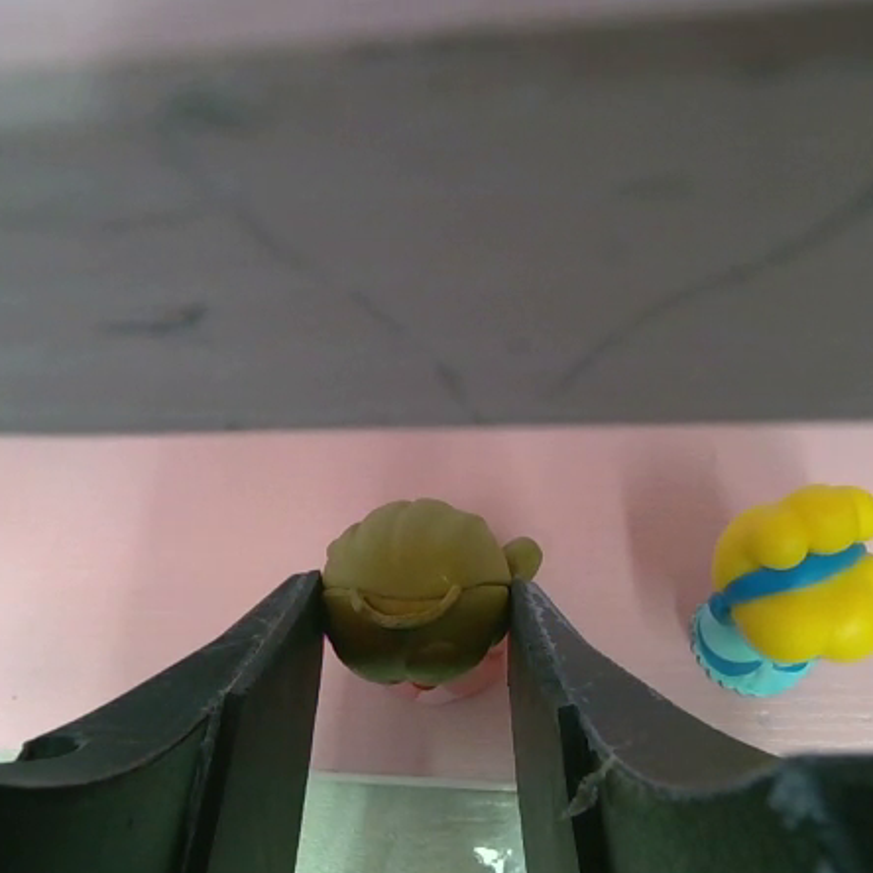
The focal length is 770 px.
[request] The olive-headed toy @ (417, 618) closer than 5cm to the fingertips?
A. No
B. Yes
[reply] B. Yes
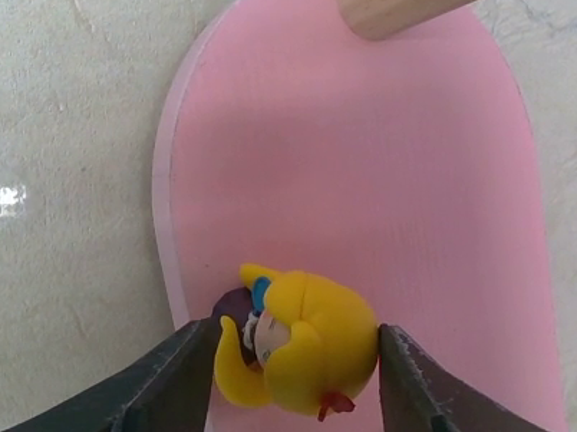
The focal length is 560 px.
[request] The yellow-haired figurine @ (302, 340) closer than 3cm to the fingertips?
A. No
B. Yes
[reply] B. Yes
